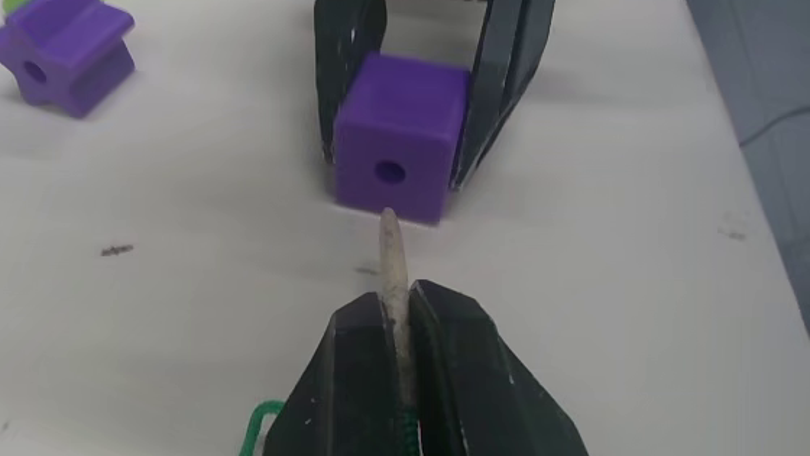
the purple block at (60, 42) width across ... 3.6 centimeters
